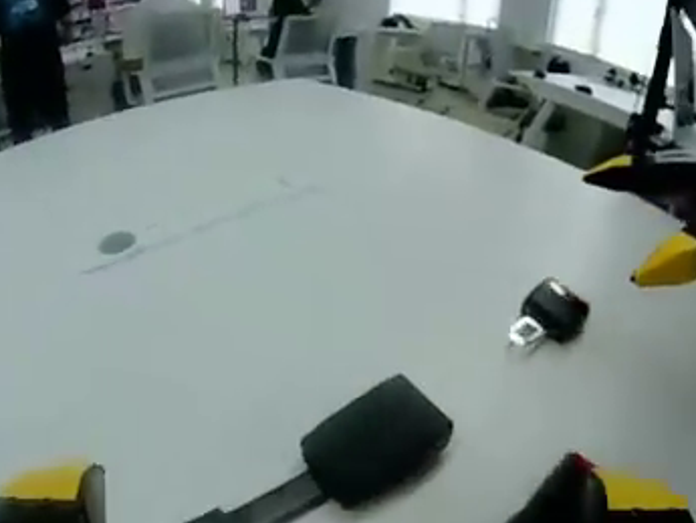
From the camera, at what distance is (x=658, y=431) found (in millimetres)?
237

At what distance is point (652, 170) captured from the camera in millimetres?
263

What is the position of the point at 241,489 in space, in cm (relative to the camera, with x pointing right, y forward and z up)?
(-5.7, 20.2, -12.3)

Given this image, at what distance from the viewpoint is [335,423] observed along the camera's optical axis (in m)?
0.214

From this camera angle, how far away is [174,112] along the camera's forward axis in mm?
797

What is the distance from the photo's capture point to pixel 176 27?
216.1 centimetres

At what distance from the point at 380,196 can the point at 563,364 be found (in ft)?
0.964

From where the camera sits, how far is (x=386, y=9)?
495.2 centimetres

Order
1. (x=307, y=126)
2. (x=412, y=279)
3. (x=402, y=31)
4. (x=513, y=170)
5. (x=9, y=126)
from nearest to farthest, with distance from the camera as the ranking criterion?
(x=412, y=279), (x=513, y=170), (x=307, y=126), (x=9, y=126), (x=402, y=31)

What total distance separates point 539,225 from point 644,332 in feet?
0.644

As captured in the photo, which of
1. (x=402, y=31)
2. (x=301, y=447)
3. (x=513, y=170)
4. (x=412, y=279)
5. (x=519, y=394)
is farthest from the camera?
(x=402, y=31)

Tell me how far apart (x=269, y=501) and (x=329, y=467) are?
0.038m

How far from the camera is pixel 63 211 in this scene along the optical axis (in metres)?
0.436

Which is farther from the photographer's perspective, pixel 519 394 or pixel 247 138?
pixel 247 138

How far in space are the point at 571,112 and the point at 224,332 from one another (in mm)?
2419

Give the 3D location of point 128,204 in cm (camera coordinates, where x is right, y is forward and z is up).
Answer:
(-25.8, 45.3, 6.8)

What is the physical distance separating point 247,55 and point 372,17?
273.3 centimetres

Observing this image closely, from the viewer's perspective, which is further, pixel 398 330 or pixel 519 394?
pixel 398 330

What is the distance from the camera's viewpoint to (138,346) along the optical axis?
279mm

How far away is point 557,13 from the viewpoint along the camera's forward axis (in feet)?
11.948

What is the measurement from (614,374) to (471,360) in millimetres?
126

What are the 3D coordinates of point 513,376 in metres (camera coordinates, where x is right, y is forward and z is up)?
(0.120, 0.284, -0.082)

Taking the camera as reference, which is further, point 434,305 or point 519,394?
point 434,305
